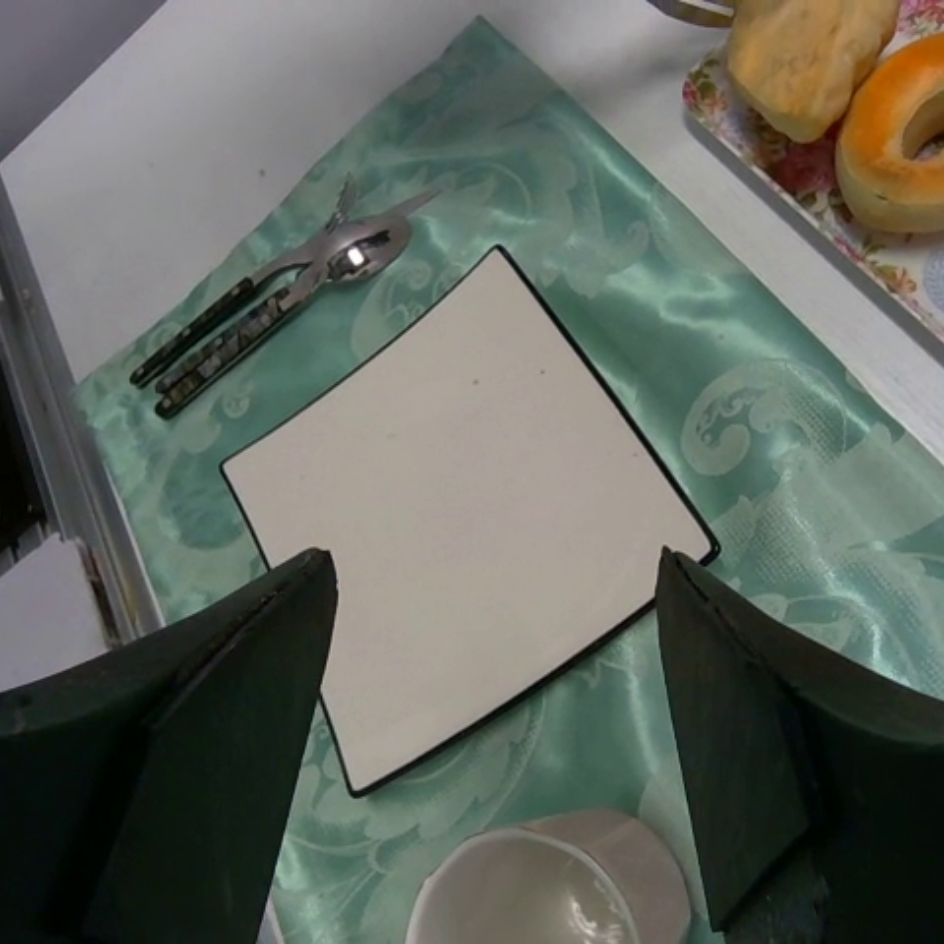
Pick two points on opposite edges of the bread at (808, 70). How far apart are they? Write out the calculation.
True size ≈ 6.8 cm
Opposite edges: (728, 70), (868, 70)
Apparent size = 868 − 728 = 140 px
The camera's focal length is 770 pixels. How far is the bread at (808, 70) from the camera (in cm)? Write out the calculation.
Distance = focal length × true size ÷ apparent size = 770 × 6.8 ÷ 140 = 37.4 cm
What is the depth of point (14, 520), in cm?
54.2
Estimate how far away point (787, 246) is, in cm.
39.3
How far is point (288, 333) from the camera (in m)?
0.499
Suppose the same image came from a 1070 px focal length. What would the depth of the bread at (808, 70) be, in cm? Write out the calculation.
Distance = focal length × true size ÷ apparent size = 1070 × 6.8 ÷ 140 = 52.0 cm
